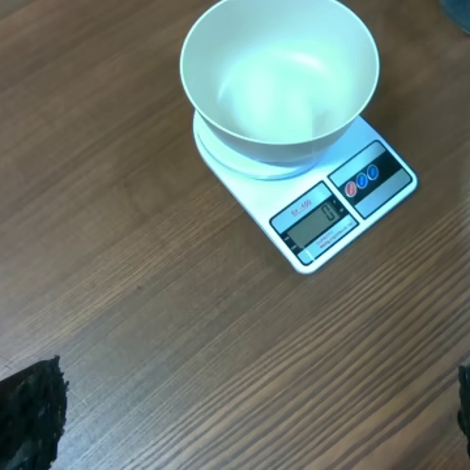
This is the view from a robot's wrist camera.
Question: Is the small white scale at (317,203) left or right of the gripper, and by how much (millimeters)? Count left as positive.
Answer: -44

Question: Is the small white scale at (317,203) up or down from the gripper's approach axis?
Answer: down

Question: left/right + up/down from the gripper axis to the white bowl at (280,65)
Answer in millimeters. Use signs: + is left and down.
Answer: (-9, -39)

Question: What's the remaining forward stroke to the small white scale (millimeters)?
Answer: 299

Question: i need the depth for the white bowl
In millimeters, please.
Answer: 423

